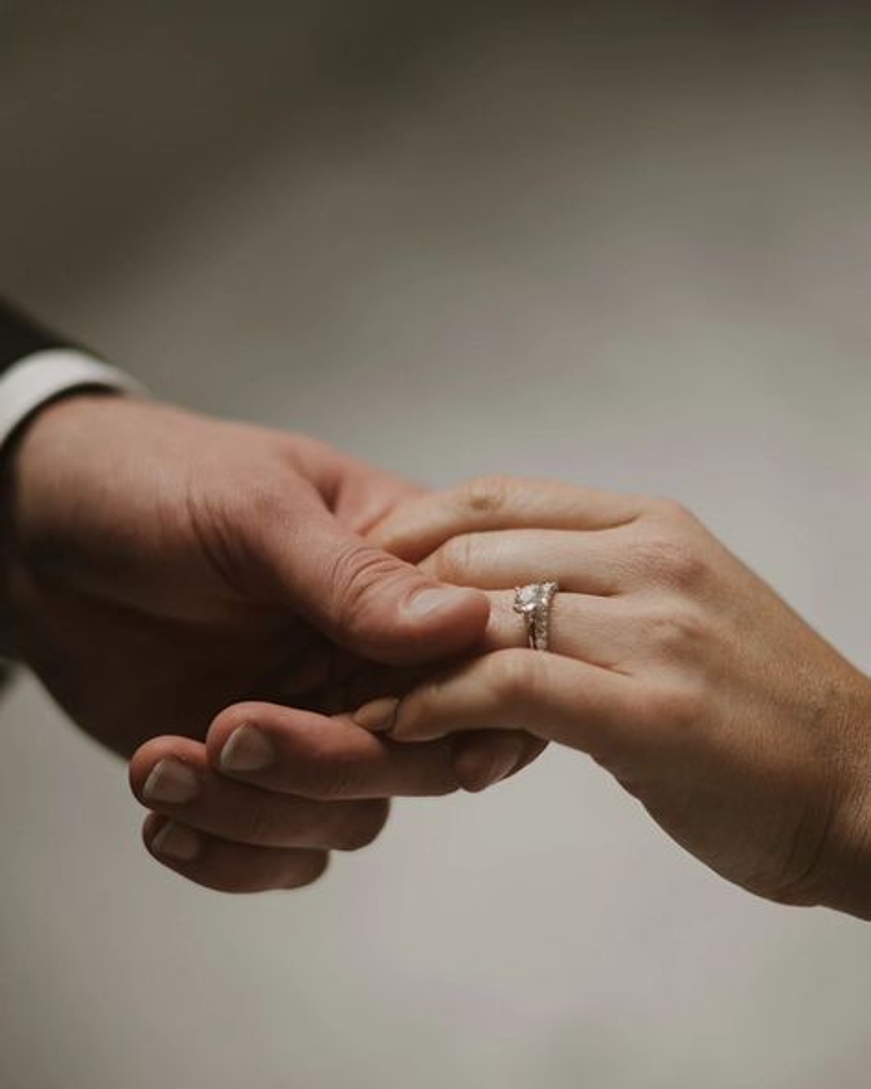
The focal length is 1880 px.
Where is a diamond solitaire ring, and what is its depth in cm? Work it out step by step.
Location: (537, 610)
Edges: (535, 583), (537, 649)
Size in the image = sqrt((537 - 535)**2 + (649 - 583)**2) = 66 px
True size ~ 1.9 cm
Depth = focal length * true size / size in the image = 1880 * 1.9 / 66 = 54.1 cm
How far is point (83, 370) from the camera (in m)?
0.676
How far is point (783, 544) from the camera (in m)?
0.714
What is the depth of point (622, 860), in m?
0.654
